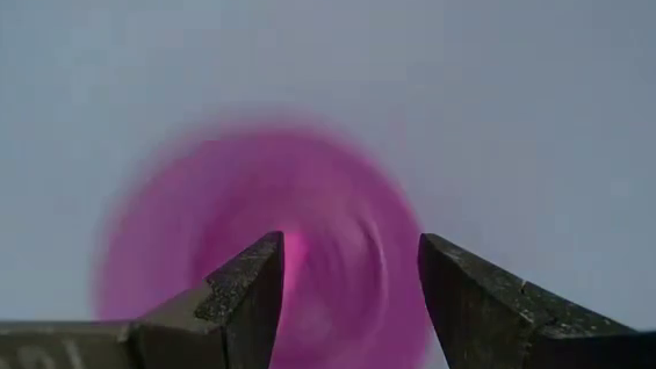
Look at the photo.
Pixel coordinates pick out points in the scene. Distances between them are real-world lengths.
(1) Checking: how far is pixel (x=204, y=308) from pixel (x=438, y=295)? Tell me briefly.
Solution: The distance of pixel (x=204, y=308) from pixel (x=438, y=295) is about 5.6 cm.
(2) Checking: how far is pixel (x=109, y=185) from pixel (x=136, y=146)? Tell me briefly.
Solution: The distance of pixel (x=109, y=185) from pixel (x=136, y=146) is about 2.6 cm.
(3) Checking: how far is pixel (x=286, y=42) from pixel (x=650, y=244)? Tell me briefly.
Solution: The distance of pixel (x=286, y=42) from pixel (x=650, y=244) is about 19.5 cm.
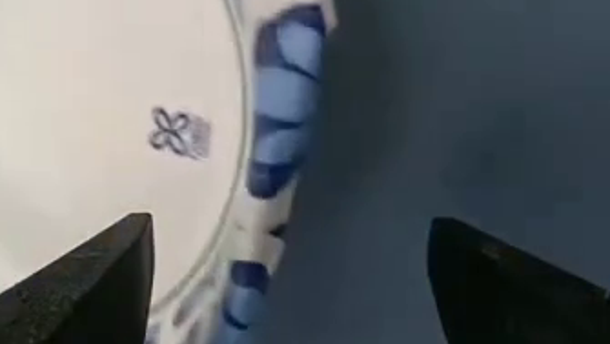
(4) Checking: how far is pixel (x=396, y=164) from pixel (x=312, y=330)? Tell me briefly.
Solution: The distance of pixel (x=396, y=164) from pixel (x=312, y=330) is about 5.2 cm.
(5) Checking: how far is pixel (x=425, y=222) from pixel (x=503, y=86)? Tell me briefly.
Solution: The distance of pixel (x=425, y=222) from pixel (x=503, y=86) is about 3.6 cm.
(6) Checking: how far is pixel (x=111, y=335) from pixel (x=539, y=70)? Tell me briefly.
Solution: The distance of pixel (x=111, y=335) from pixel (x=539, y=70) is about 10.1 cm.
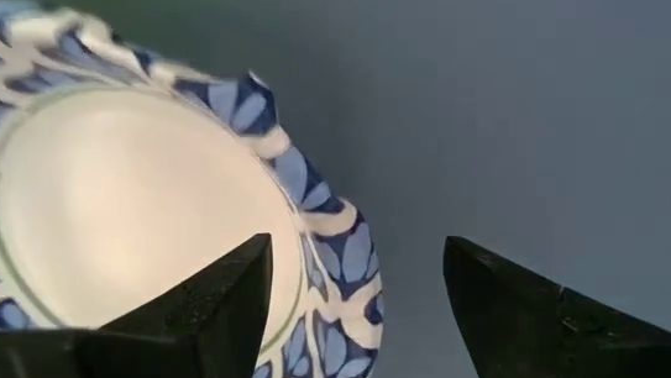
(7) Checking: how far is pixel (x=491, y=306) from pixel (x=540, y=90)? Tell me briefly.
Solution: The distance of pixel (x=491, y=306) from pixel (x=540, y=90) is about 8.6 cm.
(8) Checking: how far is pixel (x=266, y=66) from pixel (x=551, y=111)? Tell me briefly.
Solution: The distance of pixel (x=266, y=66) from pixel (x=551, y=111) is about 10.2 cm.
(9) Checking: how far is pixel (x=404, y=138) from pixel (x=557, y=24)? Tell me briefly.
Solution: The distance of pixel (x=404, y=138) from pixel (x=557, y=24) is about 6.1 cm.
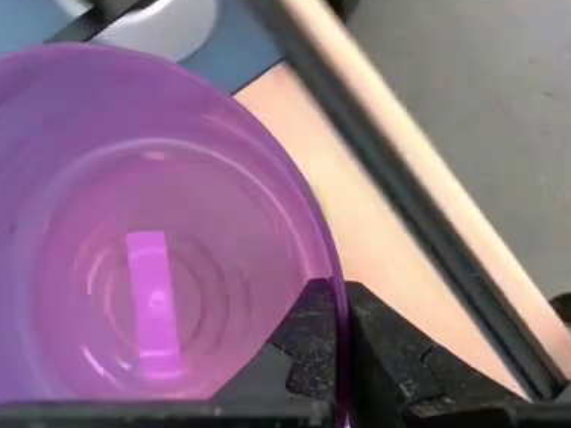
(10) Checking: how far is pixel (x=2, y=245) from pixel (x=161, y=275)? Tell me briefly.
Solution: The distance of pixel (x=2, y=245) from pixel (x=161, y=275) is about 5.0 cm.
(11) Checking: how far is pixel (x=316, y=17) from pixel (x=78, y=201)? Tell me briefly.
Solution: The distance of pixel (x=316, y=17) from pixel (x=78, y=201) is about 29.2 cm.
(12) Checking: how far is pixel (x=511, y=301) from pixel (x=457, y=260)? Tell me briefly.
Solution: The distance of pixel (x=511, y=301) from pixel (x=457, y=260) is about 4.6 cm.
